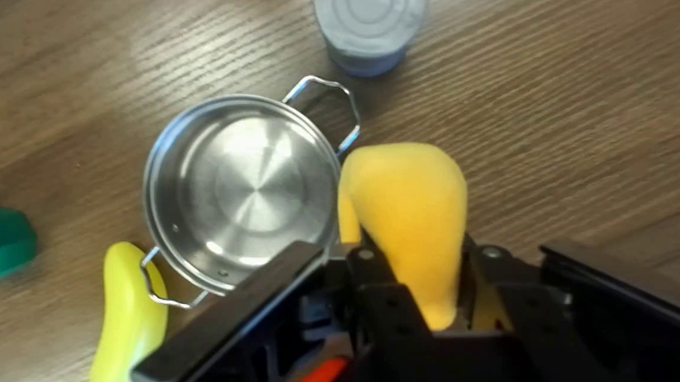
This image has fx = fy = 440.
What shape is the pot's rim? Round
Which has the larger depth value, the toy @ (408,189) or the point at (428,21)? The point at (428,21) is deeper.
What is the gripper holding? It appears to be holding a smooth, rounded yellow object.
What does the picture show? A gripper is above a wooden surface with a small silver pot, a grey can-like object, a yellow banana-shaped object and part of a green object, and a yellow item is between its jaws.
